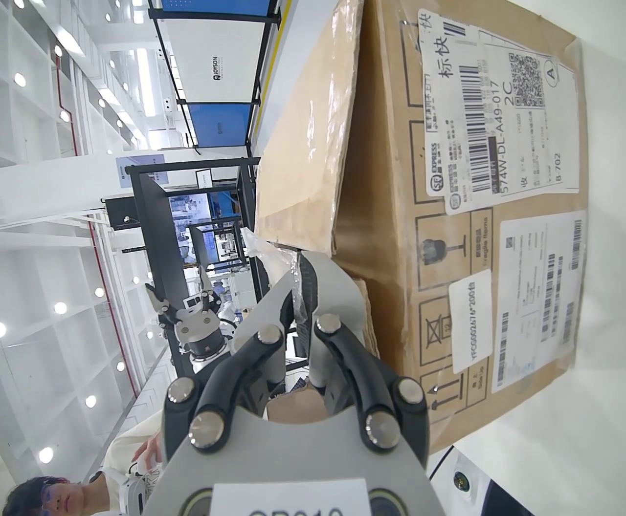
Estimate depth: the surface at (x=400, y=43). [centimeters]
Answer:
8.5
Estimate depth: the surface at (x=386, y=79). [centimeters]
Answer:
8.7
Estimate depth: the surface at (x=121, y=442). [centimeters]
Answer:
75.9
